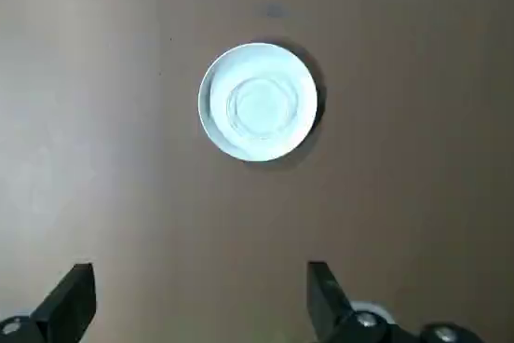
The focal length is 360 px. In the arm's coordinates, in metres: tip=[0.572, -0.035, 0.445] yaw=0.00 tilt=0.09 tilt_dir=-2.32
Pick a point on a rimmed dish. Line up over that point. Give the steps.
Rimmed dish: pixel (258, 102)
Spot straight below the gripper: (235, 124)
Error right in the picture ≈ 0.037 m
Error up in the picture ≈ 0.036 m
Picture right, in the arm's axes = (cos(yaw), sin(yaw)) = (cos(0.00), sin(0.00)) = (1.000, 0.000)
Picture up, in the arm's axes = (-sin(yaw), cos(yaw)) = (0.000, 1.000)
Move = error right × picture right + error up × picture up = 0.037 × (1.000, 0.000) + 0.036 × (0.000, 1.000) = (0.037, 0.036) m
Goal = tip + move = (0.572, -0.035) + (0.037, 0.036) = (0.609, 0.001) m
Distance to move = √(0.037² + 0.036²) = 0.052 m
Lined up already (within 0.02 m)? 0.052 ≥ 0.02, so no
